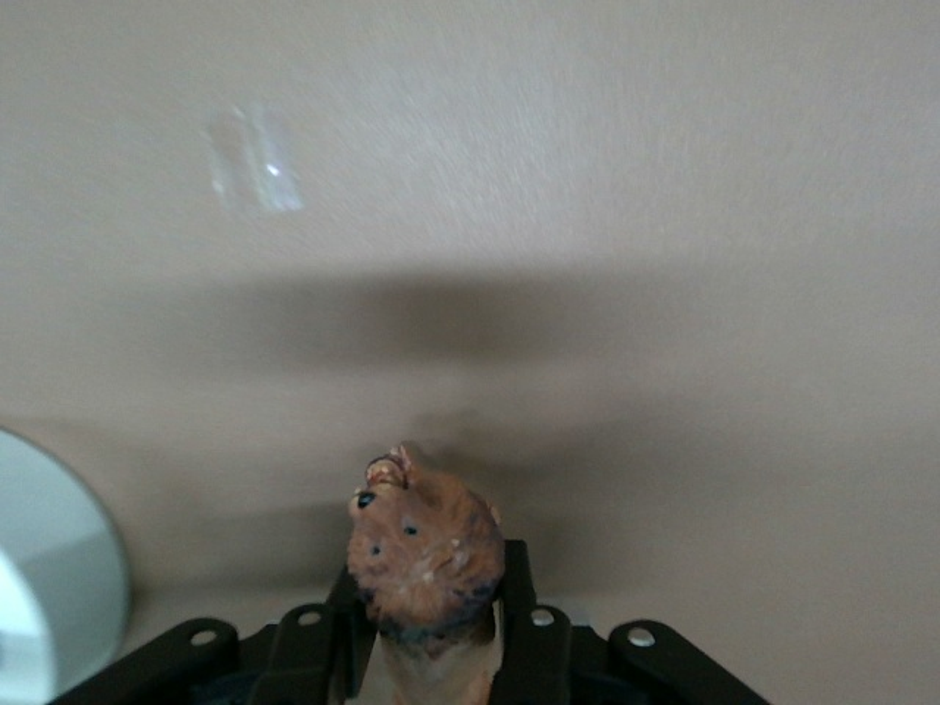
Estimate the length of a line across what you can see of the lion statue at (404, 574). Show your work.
Real size ≈ 3.2 cm
Edge pixels: (350, 574), (503, 574)
Apparent size = 503 - 350 = 153 px
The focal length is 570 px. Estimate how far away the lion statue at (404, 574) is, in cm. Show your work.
Depth = focal length · real size / apparent size = 570 · 3.2 / 153 = 11.9 cm
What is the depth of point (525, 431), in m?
0.185
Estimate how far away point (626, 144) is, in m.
0.167
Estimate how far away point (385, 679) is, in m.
0.202
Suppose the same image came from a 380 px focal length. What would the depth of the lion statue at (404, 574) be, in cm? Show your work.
Depth = focal length · real size / apparent size = 380 · 3.2 / 153 = 7.9 cm
